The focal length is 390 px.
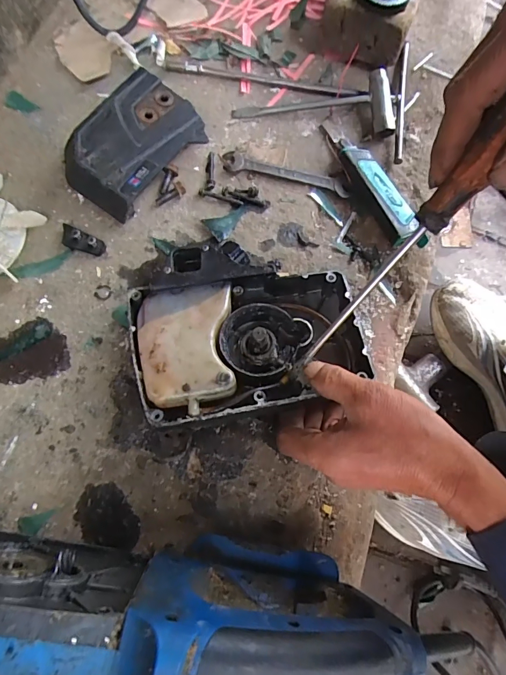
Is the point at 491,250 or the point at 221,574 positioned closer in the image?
the point at 221,574

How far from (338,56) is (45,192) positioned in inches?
15.13

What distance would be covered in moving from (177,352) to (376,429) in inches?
6.40

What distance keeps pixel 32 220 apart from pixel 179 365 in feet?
0.742

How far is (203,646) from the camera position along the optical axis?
0.204 metres

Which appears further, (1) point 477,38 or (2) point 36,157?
(1) point 477,38

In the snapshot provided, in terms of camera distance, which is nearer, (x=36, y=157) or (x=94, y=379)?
(x=94, y=379)

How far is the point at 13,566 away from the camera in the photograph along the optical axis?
26.2cm

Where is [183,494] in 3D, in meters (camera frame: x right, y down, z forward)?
(-0.060, 0.136, 0.337)

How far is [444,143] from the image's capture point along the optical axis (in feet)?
0.694

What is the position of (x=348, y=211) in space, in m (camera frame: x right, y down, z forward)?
(0.105, -0.138, 0.428)

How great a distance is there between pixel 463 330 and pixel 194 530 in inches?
15.85

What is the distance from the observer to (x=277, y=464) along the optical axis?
1.143 feet

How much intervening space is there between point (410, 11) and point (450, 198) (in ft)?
1.093

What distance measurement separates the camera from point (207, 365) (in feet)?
1.023

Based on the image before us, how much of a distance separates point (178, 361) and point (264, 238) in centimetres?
17.0

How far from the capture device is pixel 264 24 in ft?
1.635

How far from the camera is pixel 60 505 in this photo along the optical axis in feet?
1.078

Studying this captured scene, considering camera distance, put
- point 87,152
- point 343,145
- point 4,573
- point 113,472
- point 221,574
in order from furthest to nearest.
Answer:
point 343,145, point 87,152, point 113,472, point 221,574, point 4,573

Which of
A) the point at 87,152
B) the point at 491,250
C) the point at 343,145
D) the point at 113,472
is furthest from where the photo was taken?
the point at 491,250

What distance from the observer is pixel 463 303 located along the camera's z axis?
0.505 m

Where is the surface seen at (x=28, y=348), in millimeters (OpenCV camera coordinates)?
(-208, 10, 362)

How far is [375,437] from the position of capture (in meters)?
0.256
